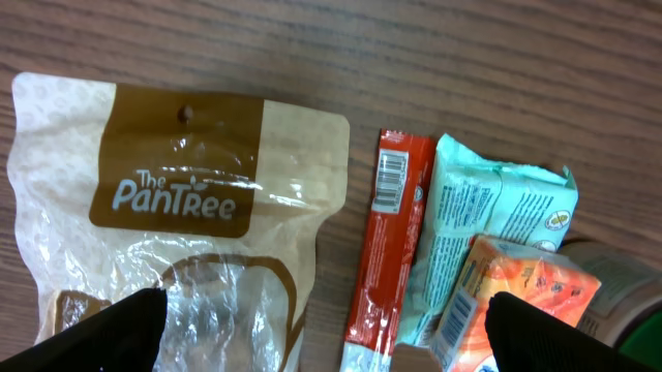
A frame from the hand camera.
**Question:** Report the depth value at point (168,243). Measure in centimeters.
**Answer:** 14.9

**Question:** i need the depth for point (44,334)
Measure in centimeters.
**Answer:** 16.8

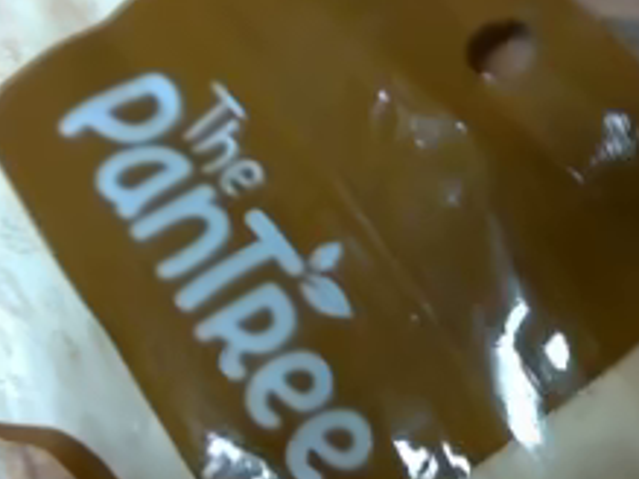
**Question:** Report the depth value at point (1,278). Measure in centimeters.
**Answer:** 13.2

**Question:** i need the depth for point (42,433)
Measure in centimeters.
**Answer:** 13.0

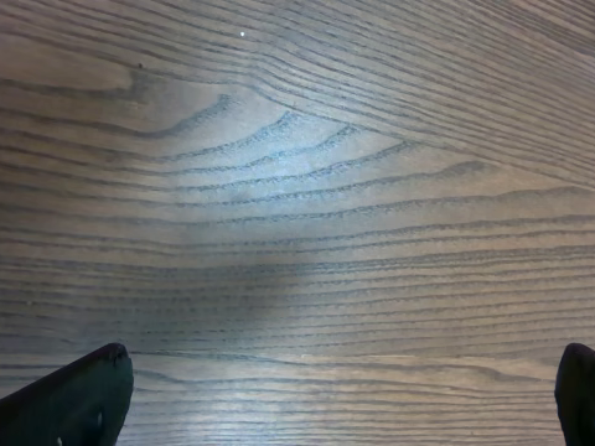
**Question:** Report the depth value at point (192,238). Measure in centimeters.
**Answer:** 18.7

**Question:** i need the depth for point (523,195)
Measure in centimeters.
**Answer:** 23.6

